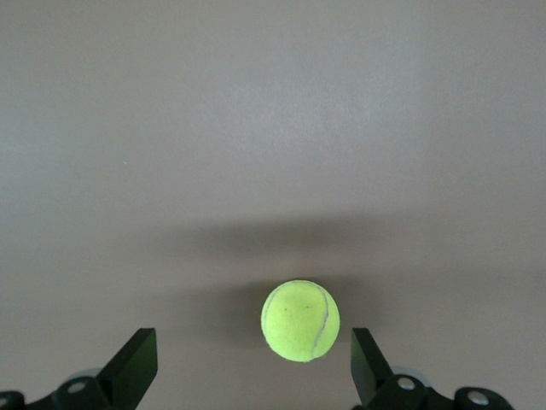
Q: If I'm looking through this camera, how far away is the tennis ball at <300, 320> (mm)? Reply in plain English.
A: Looks like 259 mm.
Q: If I'm looking through this camera, how far away is the point at <99, 360> (mm)? Reply in plain English.
A: Looks like 328 mm.
Q: If I'm looking through this camera, how far away is the point at <255, 256> (mm)? Reply in plain English.
A: Looks like 309 mm.
Q: If I'm looking through this camera, how far away is the point at <490, 259> (mm)? Reply in plain English.
A: Looks like 300 mm.
Q: If I'm looking through this camera, how far away is the point at <171, 49> (mm)? Reply in plain English.
A: Looks like 289 mm.
Q: If I'm looking through this camera, how far away is the point at <428, 40> (mm)? Reply in plain English.
A: Looks like 280 mm.
Q: What's the range from the camera to the point at <239, 321> (mm)? Reply in plain English.
A: Somewhere near 317 mm.
Q: the depth at the point at <84, 261> (mm)? Reply in plain English.
A: It's roughly 316 mm from the lens.
